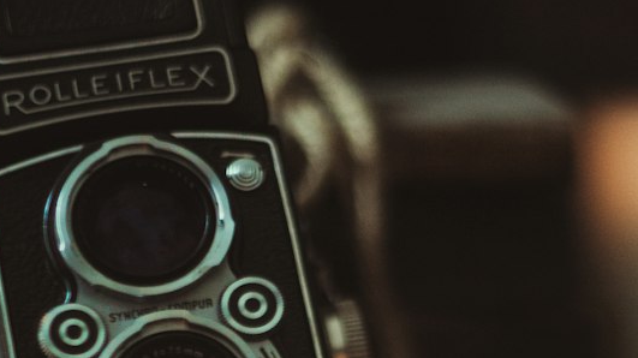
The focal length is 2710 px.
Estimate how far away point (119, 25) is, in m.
0.618
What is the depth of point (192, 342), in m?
0.596
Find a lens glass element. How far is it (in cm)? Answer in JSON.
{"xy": [143, 218], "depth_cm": 60.3}
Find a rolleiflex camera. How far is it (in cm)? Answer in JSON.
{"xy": [131, 296], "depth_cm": 59.4}
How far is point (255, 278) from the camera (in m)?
0.605
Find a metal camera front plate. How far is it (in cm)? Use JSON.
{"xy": [123, 329], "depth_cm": 59.1}
